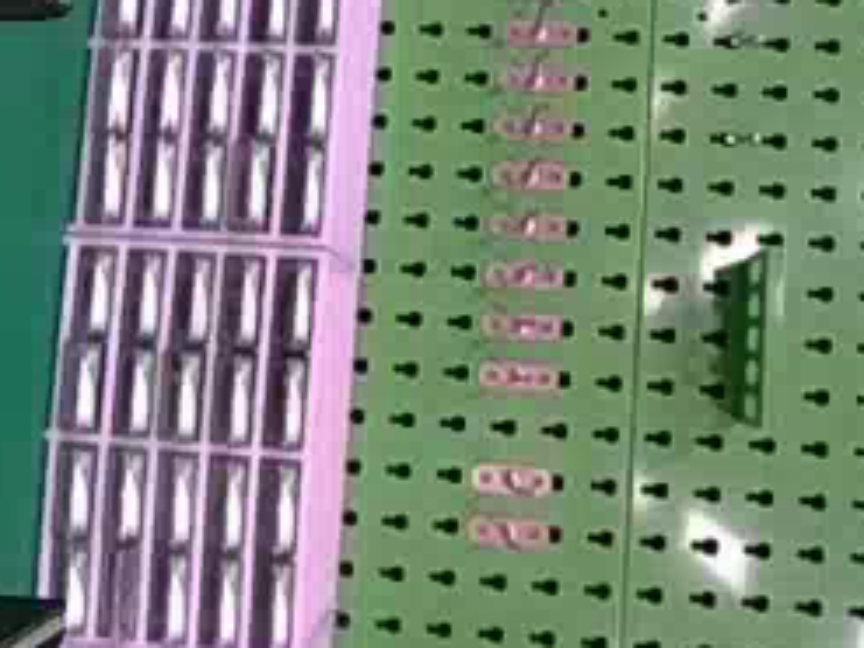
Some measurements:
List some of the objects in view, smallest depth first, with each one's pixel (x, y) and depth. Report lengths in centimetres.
1. green pegboard holder: [743, 295], 71.6 cm
2. pink pegboard hook: [498, 534], 72.8 cm
3. pink pegboard hook: [494, 481], 73.2 cm
4. pink pegboard hook: [529, 376], 73.8 cm
5. pink pegboard hook: [498, 327], 74.4 cm
6. pink pegboard hook: [529, 274], 74.7 cm
7. pink pegboard hook: [508, 225], 75.2 cm
8. pink pegboard hook: [533, 173], 75.4 cm
9. pink pegboard hook: [540, 127], 75.8 cm
10. pink pegboard hook: [536, 78], 76.2 cm
11. pink pegboard hook: [522, 33], 76.7 cm

